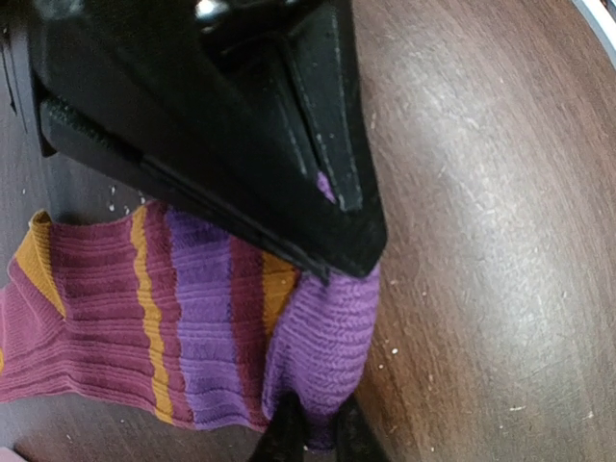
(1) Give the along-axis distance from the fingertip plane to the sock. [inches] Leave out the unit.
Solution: 0.7
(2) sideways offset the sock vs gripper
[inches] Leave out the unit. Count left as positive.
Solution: 2.3
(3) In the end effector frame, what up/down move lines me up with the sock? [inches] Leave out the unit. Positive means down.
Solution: -0.9
